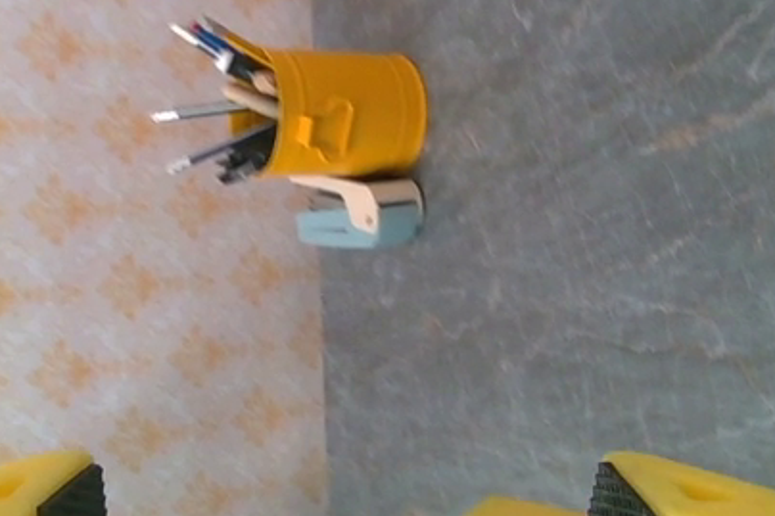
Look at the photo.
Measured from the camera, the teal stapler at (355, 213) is 55 cm away.
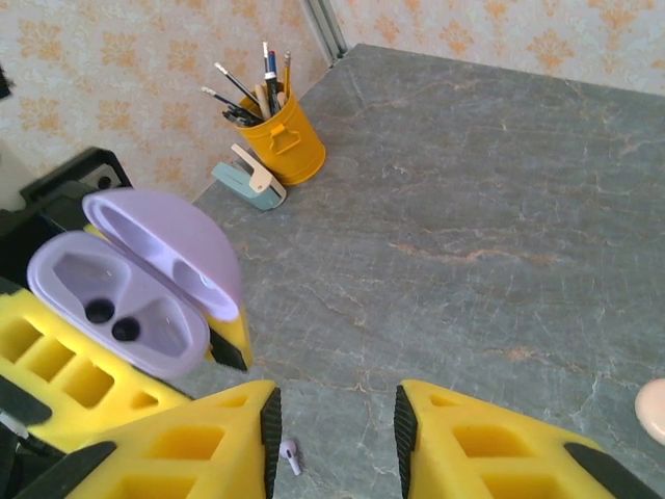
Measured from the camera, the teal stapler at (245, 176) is 61 cm away.
